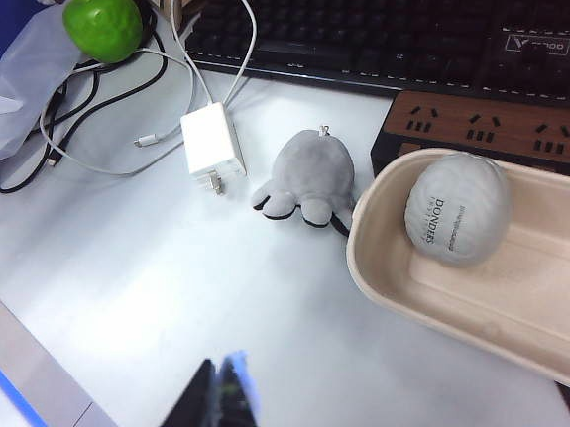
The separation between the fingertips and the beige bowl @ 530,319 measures 10.2 in.
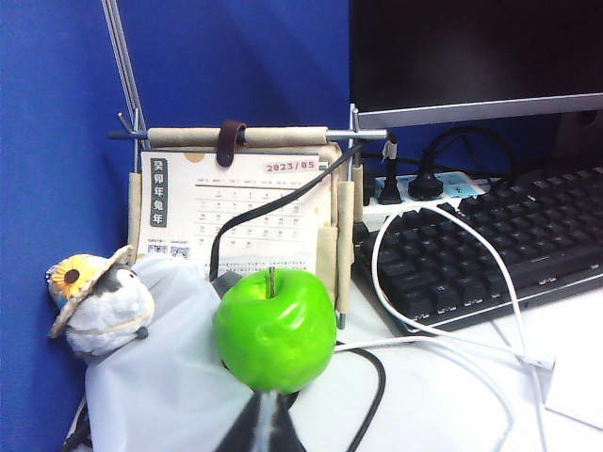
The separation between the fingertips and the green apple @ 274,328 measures 6.4 in.
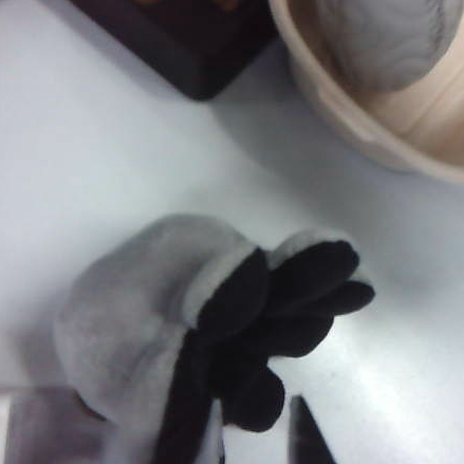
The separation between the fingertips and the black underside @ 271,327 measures 1.5 in.
